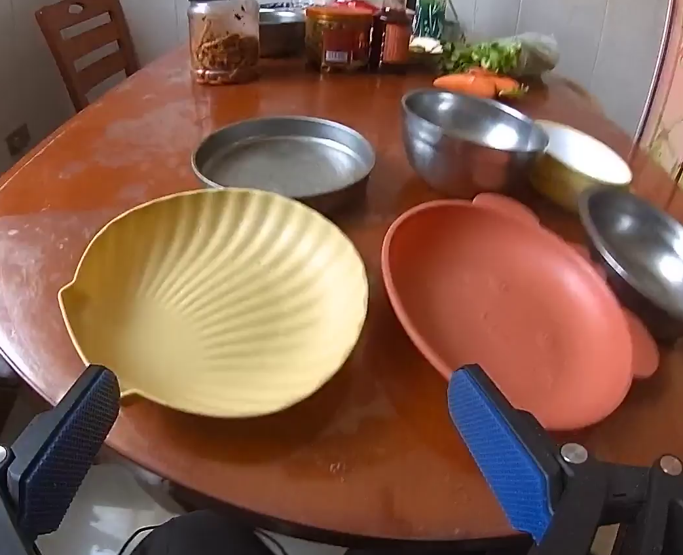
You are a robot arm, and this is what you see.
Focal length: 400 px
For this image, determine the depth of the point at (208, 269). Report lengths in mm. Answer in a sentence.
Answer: The depth of the point at (208, 269) is 211 mm.
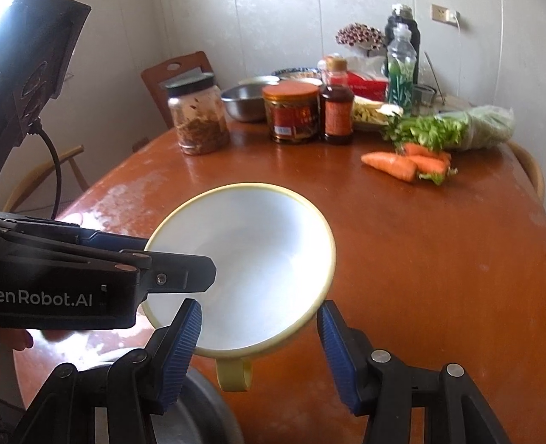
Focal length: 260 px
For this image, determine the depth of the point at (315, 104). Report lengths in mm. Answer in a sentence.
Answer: The depth of the point at (315, 104) is 418 mm.
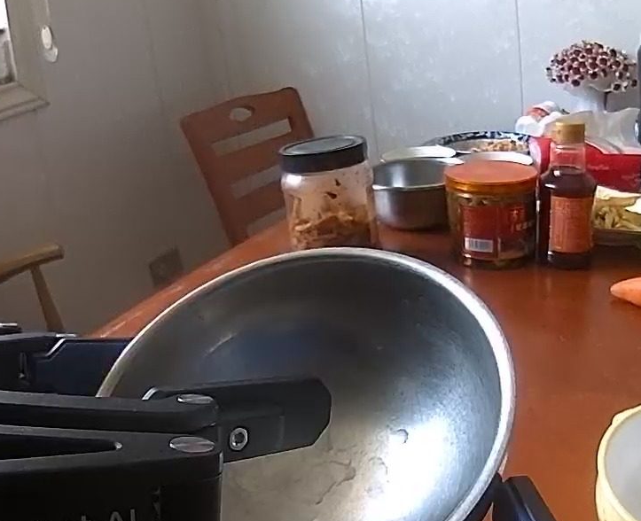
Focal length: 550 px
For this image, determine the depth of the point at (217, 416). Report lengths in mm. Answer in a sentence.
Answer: The depth of the point at (217, 416) is 103 mm.
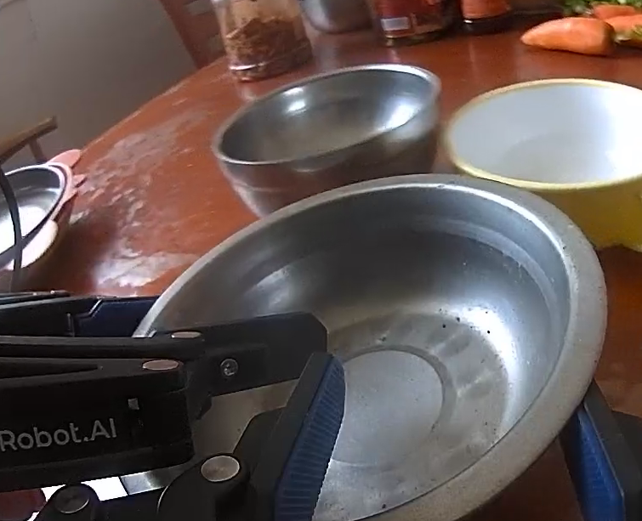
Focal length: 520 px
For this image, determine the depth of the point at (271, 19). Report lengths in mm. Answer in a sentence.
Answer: The depth of the point at (271, 19) is 532 mm.
